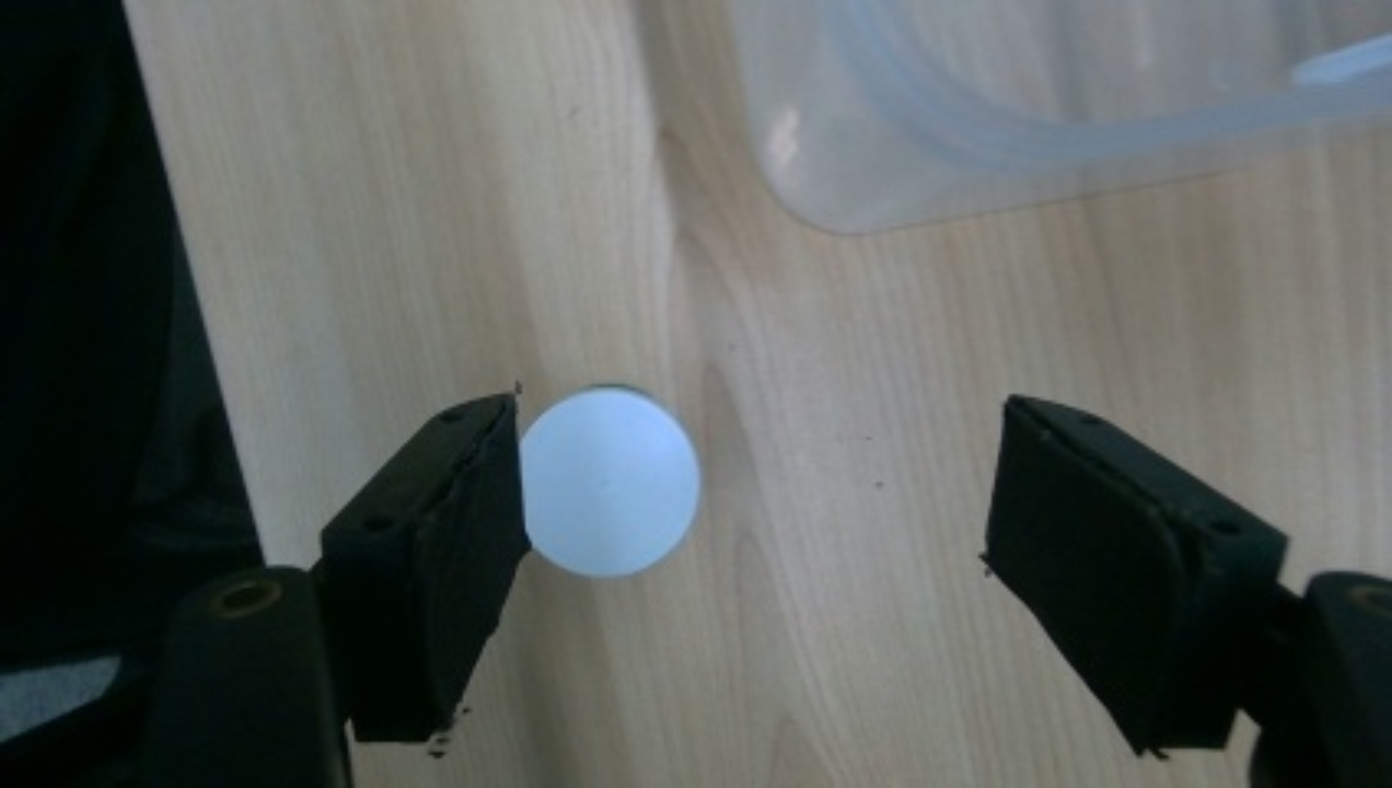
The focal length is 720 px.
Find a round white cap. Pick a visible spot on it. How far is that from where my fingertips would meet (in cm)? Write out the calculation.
Where the fingertips would meet: pixel (751, 435), depth: about 11.2 cm
Round white cap: pixel (605, 484), depth: about 15.2 cm
Ahead = object depth - fingertip depth = 15.2 - 11.2 = 4.0 cm
Right of the fingertips: about -2.8 cm
Down from the fingertips: about 1.3 cm
Straight-line distance = sqrt(ahead^2 + right^2 + down^2) = sqrt(4.0^2 + (-2.8)^2 + 1.3^2) = 5.1 cm
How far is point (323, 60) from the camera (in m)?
0.193
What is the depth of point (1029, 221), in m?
0.212
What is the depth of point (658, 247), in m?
0.203
